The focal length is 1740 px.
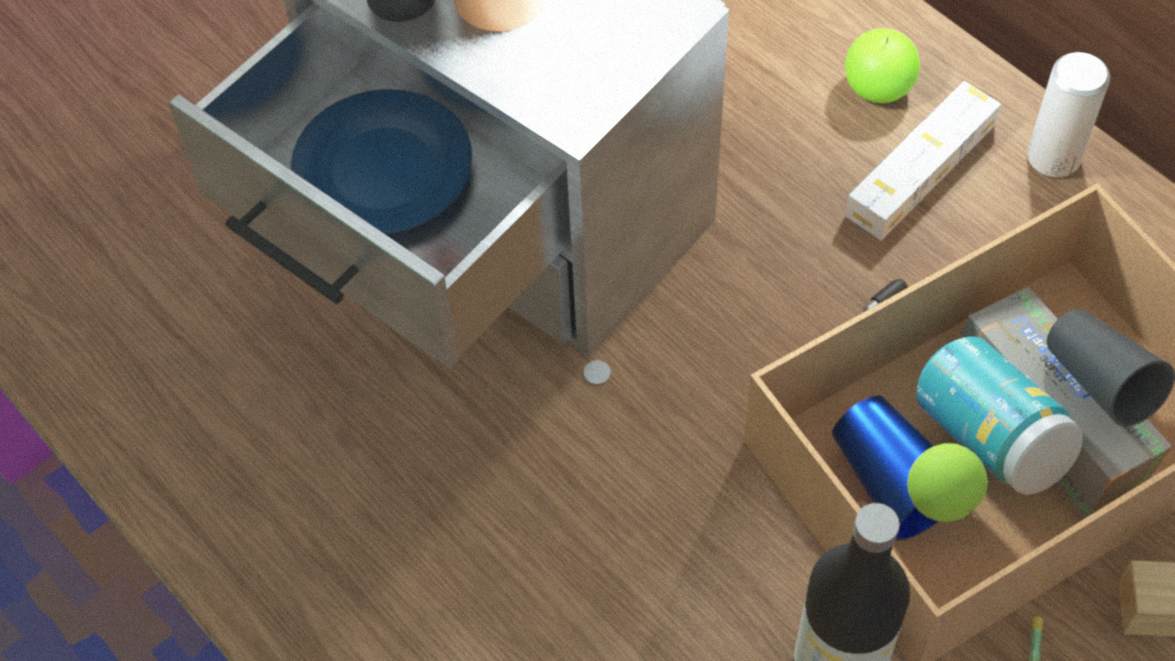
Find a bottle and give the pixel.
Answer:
[856, 595]

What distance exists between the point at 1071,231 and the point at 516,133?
53.0 cm

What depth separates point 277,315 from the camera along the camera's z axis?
1.672 meters

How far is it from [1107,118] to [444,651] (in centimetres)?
115.5

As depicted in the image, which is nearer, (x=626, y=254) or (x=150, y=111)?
(x=626, y=254)

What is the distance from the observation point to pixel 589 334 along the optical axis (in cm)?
160.9

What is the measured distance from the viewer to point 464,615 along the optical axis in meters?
1.504

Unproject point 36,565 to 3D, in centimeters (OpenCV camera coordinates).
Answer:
(-80.4, 34.4, 253.5)

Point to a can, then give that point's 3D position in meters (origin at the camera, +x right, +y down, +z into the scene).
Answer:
(1068,114), at (0.456, -0.205, 1.648)

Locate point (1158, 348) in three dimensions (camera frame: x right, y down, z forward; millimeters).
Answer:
(530, 17, 1611)

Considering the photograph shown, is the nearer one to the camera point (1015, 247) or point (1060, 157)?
point (1015, 247)

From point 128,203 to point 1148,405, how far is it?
0.995m

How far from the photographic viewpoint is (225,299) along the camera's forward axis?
168.3cm

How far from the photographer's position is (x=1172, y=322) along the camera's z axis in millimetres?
1571

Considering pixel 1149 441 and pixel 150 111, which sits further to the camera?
pixel 150 111

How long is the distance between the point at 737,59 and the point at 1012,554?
61.0cm

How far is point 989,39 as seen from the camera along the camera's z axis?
7.367 ft

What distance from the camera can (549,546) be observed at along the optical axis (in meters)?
1.536

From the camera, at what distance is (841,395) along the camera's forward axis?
1.606m
